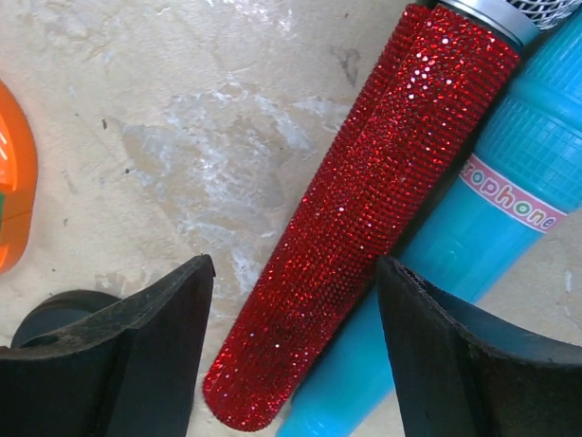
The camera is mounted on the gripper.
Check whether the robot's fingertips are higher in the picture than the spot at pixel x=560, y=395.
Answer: Yep.
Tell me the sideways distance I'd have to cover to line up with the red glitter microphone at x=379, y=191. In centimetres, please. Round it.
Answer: Roughly 3 centimetres to the right for the red glitter microphone at x=379, y=191.
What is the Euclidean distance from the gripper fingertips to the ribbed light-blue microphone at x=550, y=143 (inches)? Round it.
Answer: Looks like 4 inches.
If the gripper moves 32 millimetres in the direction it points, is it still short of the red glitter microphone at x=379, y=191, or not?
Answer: Nope.
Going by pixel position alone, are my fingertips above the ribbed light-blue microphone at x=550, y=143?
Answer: Nope.
